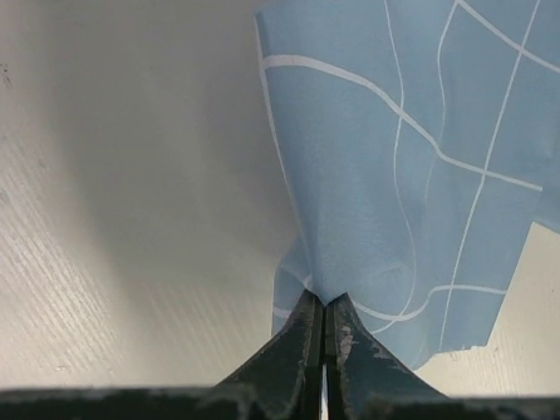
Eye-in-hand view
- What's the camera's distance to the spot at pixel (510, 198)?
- Somewhere near 33.4cm.
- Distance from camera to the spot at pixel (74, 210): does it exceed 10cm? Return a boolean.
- True
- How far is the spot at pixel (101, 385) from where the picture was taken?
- 26.6cm, roughly.
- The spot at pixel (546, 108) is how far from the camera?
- 32.7cm, roughly.
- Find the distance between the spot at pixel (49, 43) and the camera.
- Maybe 22.4cm.
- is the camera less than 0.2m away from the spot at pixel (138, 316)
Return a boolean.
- False
